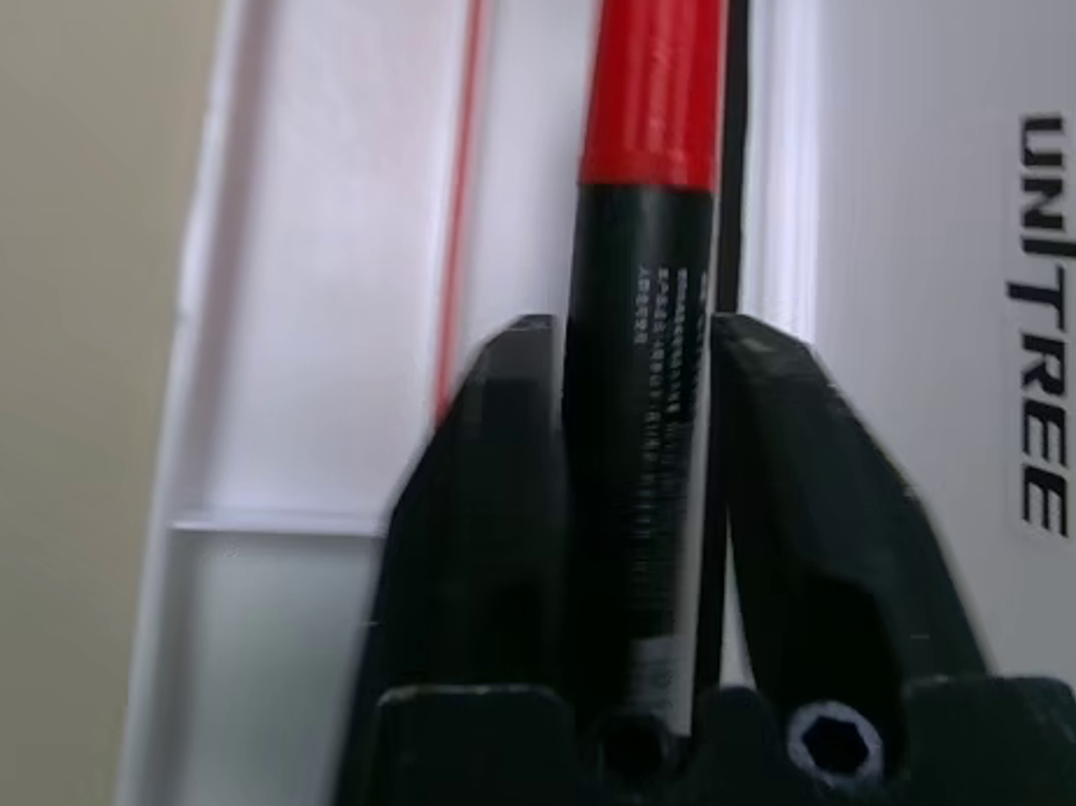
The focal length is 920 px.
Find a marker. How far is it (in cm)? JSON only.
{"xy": [639, 273], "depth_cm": 11.4}
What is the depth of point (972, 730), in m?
0.059
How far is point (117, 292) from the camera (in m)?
0.135
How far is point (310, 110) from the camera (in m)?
0.147
